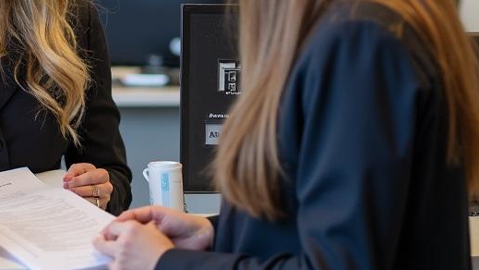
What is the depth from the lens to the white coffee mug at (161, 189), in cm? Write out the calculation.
Edge pixels: (165, 160), (166, 208)
True size across the line of sight: about 8.2 cm
Apparent size = sqrt((166 - 165)^2 + (208 - 160)^2) = 48 px
Focal length: about 1320 px
Depth = focal length * true size / apparent size = 1320 * 8.2 / 48 = 225.5 cm
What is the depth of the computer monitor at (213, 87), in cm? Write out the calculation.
Edge pixels: (210, 4), (210, 194)
True size across the line of sight: about 34.9 cm
Apparent size = 194 - 4 = 190 px
Depth = focal length * true size / apparent size = 1320 * 34.9 / 190 = 242.5 cm
